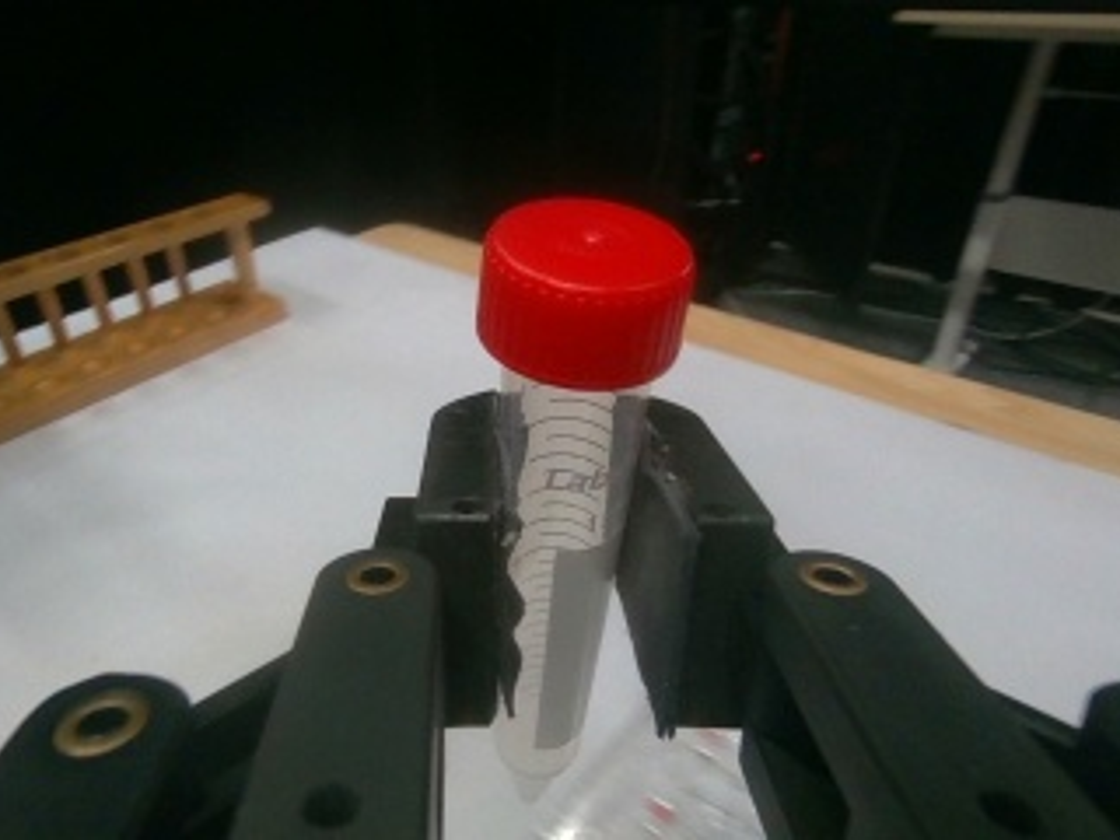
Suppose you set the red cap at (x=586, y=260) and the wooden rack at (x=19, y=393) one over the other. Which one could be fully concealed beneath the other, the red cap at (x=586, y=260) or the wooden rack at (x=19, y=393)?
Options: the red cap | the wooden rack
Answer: the red cap
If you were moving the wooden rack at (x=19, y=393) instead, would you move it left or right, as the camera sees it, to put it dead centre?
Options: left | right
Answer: right
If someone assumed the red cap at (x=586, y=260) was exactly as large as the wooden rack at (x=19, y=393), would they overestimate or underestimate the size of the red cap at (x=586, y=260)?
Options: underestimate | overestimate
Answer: overestimate
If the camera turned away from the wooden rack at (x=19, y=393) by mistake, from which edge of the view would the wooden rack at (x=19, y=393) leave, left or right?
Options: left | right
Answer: left
